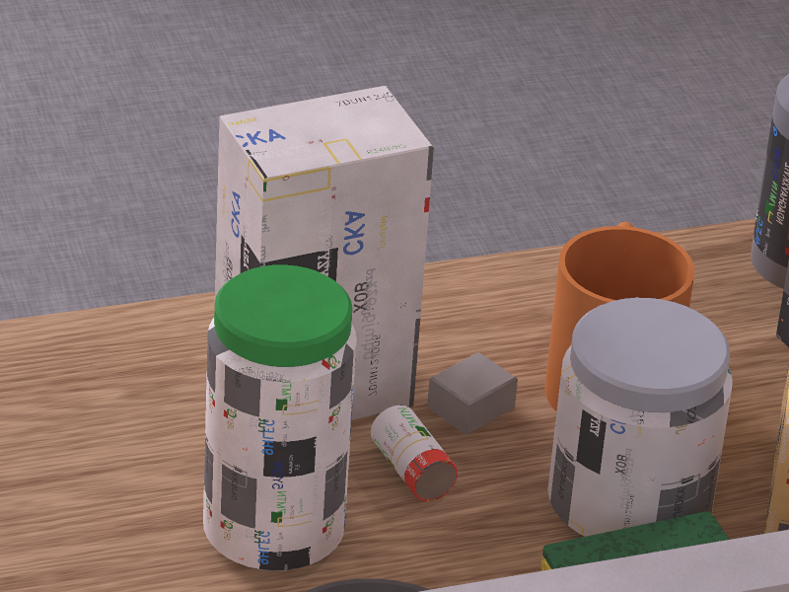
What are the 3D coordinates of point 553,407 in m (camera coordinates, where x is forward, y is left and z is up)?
(1.575, -0.086, -0.060)

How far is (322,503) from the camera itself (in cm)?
143.5

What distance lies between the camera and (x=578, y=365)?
4.737 ft

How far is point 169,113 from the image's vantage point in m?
2.917

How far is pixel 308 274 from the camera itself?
4.644ft

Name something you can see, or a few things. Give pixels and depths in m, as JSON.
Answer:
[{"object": "jar", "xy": [639, 416], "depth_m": 1.431}, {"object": "box", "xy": [335, 218], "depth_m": 1.472}]

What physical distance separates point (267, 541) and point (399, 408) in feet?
0.414

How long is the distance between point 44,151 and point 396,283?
138.6cm

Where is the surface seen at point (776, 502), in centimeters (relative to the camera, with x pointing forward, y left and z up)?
(147.6, -19.3, -10.5)

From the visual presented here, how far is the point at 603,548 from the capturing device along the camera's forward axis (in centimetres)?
144.3

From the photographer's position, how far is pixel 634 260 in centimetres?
157.7

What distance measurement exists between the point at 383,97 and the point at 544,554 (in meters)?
0.252

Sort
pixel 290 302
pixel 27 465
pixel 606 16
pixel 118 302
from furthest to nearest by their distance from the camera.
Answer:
pixel 606 16 → pixel 118 302 → pixel 27 465 → pixel 290 302

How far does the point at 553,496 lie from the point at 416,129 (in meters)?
0.201

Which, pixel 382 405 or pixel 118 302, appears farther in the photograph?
pixel 118 302

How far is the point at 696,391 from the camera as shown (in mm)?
1429

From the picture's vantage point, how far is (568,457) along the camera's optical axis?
146.9cm

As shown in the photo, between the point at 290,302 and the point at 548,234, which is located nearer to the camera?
the point at 290,302
